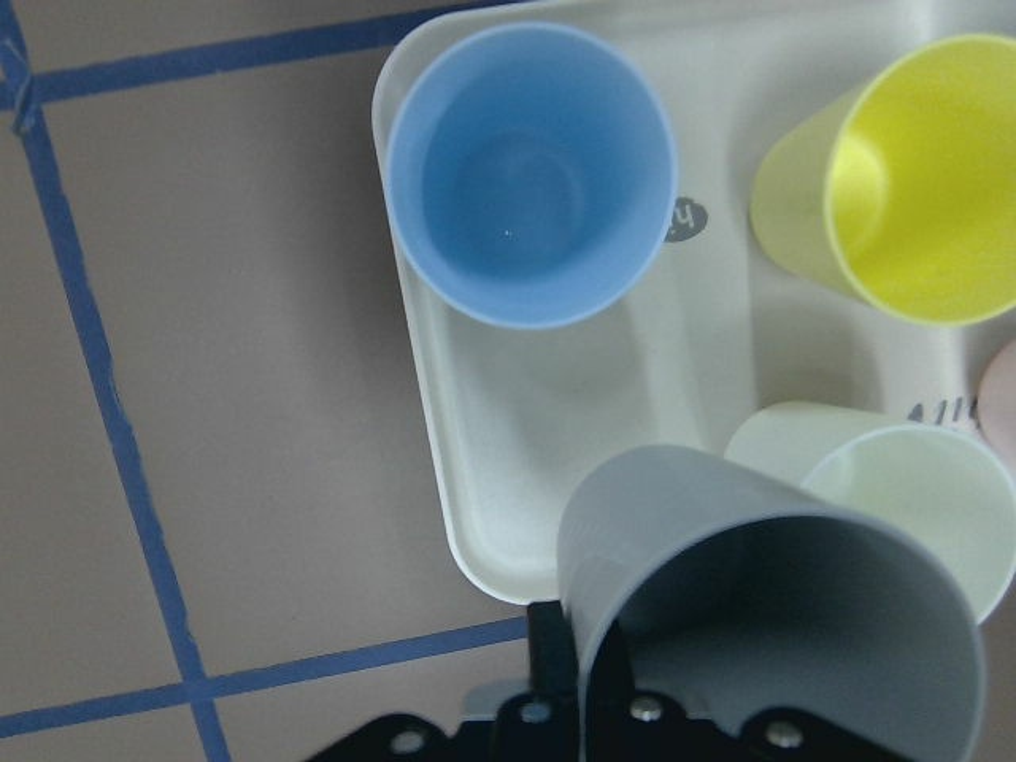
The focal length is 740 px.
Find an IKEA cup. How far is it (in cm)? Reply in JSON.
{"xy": [778, 610], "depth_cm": 19.8}
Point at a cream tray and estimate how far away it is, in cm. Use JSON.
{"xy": [524, 446], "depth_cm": 31.1}
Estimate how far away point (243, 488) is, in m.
0.31
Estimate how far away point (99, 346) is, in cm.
29.5
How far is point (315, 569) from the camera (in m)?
0.32
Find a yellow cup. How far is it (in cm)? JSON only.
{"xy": [905, 181], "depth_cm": 28.6}
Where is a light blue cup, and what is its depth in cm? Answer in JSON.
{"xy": [532, 177], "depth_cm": 28.5}
